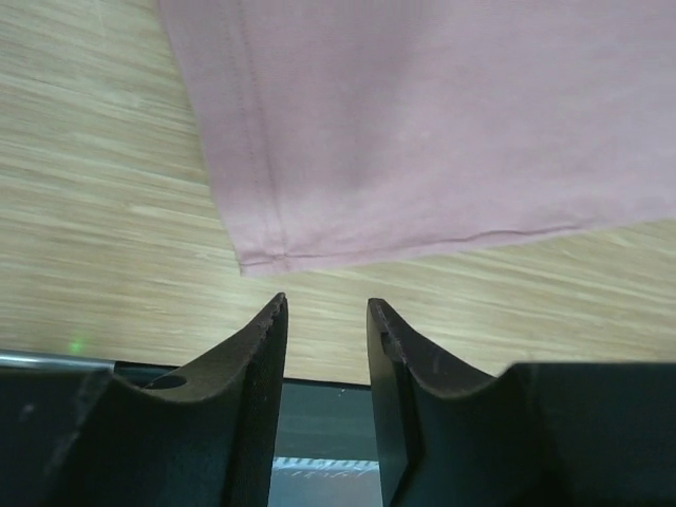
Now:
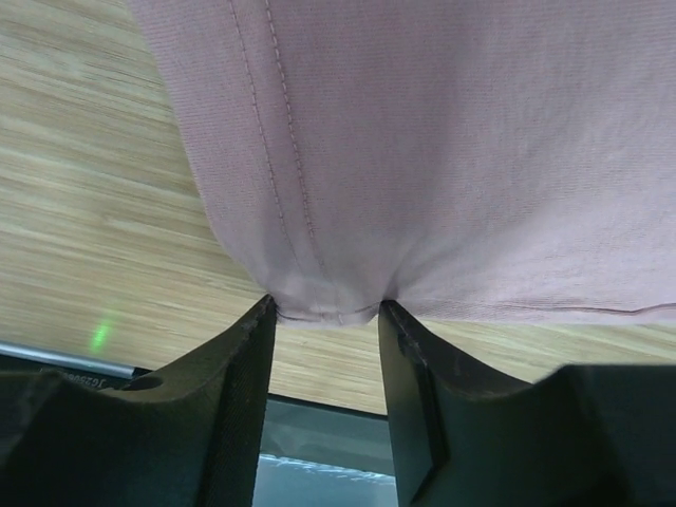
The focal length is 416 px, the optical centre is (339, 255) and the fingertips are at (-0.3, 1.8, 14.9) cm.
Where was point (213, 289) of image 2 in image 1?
[198, 261]
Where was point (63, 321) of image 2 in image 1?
[62, 314]
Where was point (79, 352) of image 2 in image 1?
[63, 350]
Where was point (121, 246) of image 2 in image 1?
[134, 228]
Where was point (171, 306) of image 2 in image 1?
[162, 283]
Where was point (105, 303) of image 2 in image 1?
[106, 287]
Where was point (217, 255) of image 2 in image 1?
[206, 229]
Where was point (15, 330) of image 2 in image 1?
[11, 332]
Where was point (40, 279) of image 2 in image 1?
[57, 268]
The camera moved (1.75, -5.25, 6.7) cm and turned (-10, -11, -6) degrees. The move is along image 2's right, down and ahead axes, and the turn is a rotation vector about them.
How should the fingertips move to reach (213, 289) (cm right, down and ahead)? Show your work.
Match in image 1: (198, 261)
Lens distortion: small
Without the rotation = (198, 261) rotated by (10, 11, 6) degrees = (285, 179)
Disparity in y = 179 - 289 = -110 px
Pixels from centre = 179 - 255 = -76 px
Depth = (focal length · move down - pixels from centre · move ahead) / disparity = (416 · (-5.25) - (-76) · 6.7) / (-110) = (-2184 - (-509.2)) / (-110) = -1674.8 / (-110) = 15.2 cm
Right of the camera = (x - centre x) · depth / focal length = (213 - 339) · 15.2 / 416 = -4.6 cm
Down from the camera = (y - centre y) · depth / focal length = (289 - 255) · 15.2 / 416 = 1.2 cm
Offset = (right, down, depth) - fingertips = (-4.6, 1.2, 15.2) - (-0.3, 1.8, 14.9) = (-4.3, -0.6, 0.3) cm
Between the fingers? maybe
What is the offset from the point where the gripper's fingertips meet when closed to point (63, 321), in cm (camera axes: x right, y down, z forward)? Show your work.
Match in image 1: (62, 314)
Lens distortion: small
Without the rotation = (62, 314) rotated by (10, 11, 6) degrees = (166, 216)
Disparity in y = 216 - 321 = -105 px
Pixels from centre = 216 - 255 = -39 px
Depth = (focal length · move down - pixels from centre · move ahead) / disparity = (416 · (-5.25) - (-39) · 6.7) / (-105) = (-2184 - (-261.3)) / (-105) = -1922.7 / (-105) = 18.3 cm
Right of the camera ≈ -12.3 cm
Down from the camera ≈ 2.9 cm
Offset = (right, down, depth) - fingertips = (-12.3, 2.9, 18.3) - (-0.3, 1.8, 14.9) = (-12.0, 1.1, 3.4) cm
Between the fingers? no
